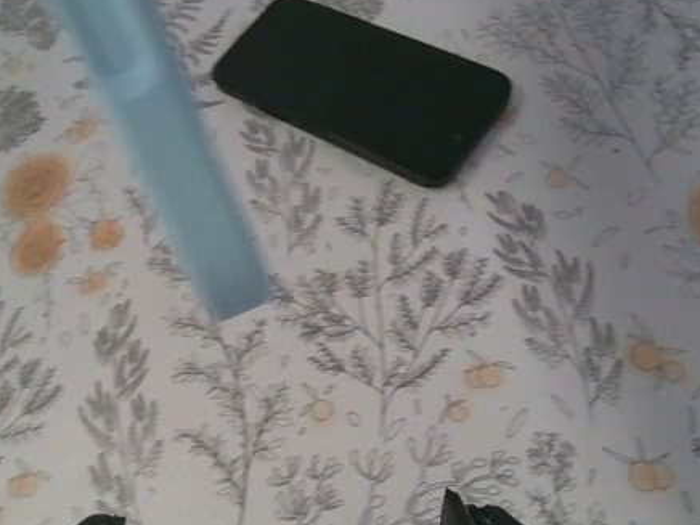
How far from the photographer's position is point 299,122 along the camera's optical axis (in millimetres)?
350

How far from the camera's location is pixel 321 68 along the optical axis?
363mm

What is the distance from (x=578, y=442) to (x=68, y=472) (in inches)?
8.31

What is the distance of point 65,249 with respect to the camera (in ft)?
1.11

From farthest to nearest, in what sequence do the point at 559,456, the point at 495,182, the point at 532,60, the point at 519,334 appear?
the point at 532,60 > the point at 495,182 > the point at 519,334 > the point at 559,456

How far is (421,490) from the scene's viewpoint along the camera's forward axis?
26.6 cm

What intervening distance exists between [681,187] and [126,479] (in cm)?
27.0

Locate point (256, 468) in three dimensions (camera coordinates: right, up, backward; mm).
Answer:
(-39, -85, -277)

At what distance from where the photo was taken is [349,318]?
303mm

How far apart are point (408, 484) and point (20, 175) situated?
0.26m

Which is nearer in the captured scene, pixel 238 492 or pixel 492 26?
pixel 238 492

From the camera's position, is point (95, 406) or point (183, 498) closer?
point (183, 498)

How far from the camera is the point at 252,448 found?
281 millimetres

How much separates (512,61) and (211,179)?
291 mm

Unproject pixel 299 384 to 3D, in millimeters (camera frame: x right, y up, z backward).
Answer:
(-22, -52, -292)

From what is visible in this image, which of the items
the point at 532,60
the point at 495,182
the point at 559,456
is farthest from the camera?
the point at 532,60

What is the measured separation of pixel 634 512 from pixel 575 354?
0.207 ft

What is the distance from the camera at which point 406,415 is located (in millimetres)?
281

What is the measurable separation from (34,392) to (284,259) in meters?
0.13

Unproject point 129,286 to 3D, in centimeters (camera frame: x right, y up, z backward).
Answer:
(-10.7, -1.2, -32.5)

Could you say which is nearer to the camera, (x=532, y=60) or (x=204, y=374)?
(x=204, y=374)

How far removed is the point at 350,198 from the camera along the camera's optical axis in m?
0.33

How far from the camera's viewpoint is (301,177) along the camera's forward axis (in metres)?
0.34
